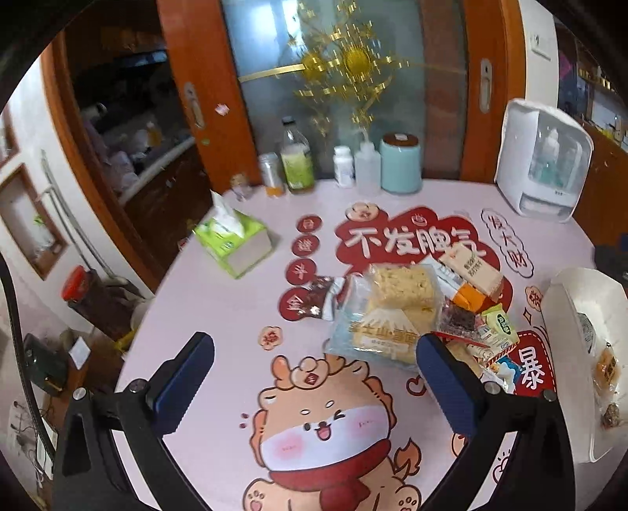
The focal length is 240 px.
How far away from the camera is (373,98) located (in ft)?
1.603

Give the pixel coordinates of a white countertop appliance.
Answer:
[541, 165]

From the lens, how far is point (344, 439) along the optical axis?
23.0cm

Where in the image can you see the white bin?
(568, 307)

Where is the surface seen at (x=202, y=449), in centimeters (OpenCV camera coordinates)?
(-14.6, 24.3, 22.8)

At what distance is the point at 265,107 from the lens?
0.532m

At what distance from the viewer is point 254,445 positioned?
0.234 metres

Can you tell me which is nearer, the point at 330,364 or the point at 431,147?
the point at 330,364

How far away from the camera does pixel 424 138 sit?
55.6 centimetres

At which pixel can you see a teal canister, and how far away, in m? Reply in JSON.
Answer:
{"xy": [400, 165], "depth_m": 0.496}

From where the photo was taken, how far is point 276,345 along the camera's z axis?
331 millimetres

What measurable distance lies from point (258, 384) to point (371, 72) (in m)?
0.682

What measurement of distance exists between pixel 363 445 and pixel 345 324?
170mm

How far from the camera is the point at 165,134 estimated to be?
1.310m

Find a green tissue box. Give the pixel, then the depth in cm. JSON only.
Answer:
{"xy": [232, 244], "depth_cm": 39.7}

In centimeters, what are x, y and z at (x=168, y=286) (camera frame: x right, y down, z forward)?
(-30.5, 4.2, 44.8)

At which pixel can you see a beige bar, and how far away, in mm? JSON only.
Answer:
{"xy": [470, 267], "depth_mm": 354}

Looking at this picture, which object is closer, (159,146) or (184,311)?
(184,311)

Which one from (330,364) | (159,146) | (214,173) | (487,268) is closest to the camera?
(330,364)

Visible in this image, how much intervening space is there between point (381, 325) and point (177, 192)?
1549 mm

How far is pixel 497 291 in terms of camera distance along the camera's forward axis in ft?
1.036

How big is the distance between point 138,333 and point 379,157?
642mm
